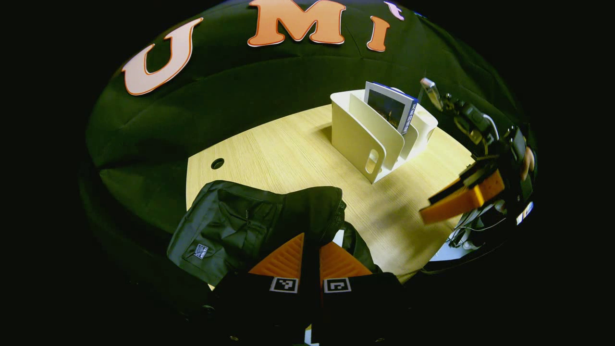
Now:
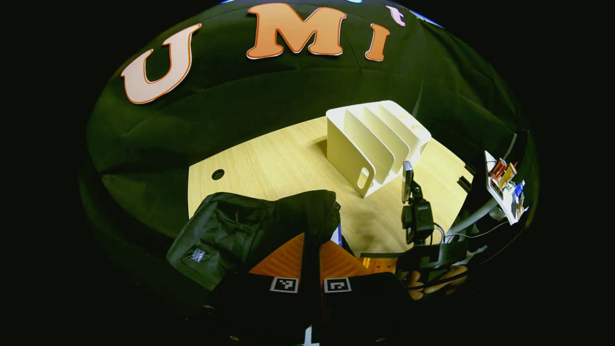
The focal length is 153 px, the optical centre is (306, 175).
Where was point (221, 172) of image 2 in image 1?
[221, 161]
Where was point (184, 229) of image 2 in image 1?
[181, 222]
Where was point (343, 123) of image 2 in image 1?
[349, 106]
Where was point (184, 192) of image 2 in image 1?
[182, 184]
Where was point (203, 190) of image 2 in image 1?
[202, 180]
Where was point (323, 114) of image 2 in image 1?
[326, 102]
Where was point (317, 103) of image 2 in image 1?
[319, 91]
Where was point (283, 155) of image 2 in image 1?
[286, 142]
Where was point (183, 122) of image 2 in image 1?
[182, 111]
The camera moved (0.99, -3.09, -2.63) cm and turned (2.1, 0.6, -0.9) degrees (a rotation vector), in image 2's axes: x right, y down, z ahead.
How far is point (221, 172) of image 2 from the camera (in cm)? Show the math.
In image 1: (221, 161)
Lens distortion: too large to triangulate
Depth by eye ≈ 52.9 cm
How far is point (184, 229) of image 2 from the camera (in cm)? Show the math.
In image 1: (181, 222)
Lens distortion: too large to triangulate
Depth by eye ≈ 27.3 cm
